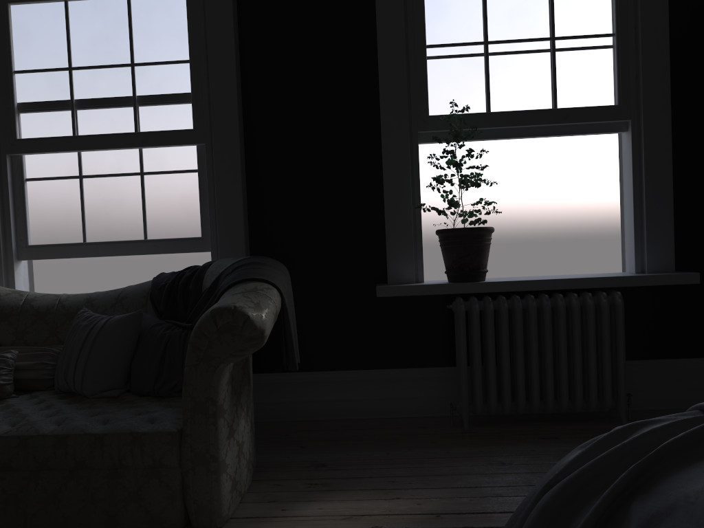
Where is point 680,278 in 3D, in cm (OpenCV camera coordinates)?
(203, 1, 375)

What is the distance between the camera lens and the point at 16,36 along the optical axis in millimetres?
4109

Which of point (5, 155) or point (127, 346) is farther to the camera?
point (5, 155)

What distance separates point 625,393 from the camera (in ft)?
12.2

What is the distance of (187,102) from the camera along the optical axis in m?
4.07

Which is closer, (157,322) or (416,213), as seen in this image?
(157,322)

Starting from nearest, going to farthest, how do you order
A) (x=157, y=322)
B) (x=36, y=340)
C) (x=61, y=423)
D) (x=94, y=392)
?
(x=61, y=423) → (x=94, y=392) → (x=157, y=322) → (x=36, y=340)

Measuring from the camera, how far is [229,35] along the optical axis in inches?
157

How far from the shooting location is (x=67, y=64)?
410 centimetres

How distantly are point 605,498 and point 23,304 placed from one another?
3.40 m

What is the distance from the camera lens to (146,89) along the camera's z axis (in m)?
4.08

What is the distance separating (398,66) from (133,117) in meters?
1.80

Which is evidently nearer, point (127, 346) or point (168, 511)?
point (168, 511)

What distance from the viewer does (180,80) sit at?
13.4ft

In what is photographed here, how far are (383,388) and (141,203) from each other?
6.82ft

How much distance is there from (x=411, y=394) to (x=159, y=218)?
6.87 ft

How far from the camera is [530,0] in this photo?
3.94 meters

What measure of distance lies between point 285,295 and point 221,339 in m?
0.47

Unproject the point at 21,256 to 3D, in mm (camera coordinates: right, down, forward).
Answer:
(-2275, -138, 4198)

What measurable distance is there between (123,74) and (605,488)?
3.85 m

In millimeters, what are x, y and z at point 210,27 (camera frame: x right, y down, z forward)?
(-925, -1625, 3989)

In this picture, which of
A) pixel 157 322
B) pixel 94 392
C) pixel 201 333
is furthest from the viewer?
pixel 157 322

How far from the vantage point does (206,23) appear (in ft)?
13.1
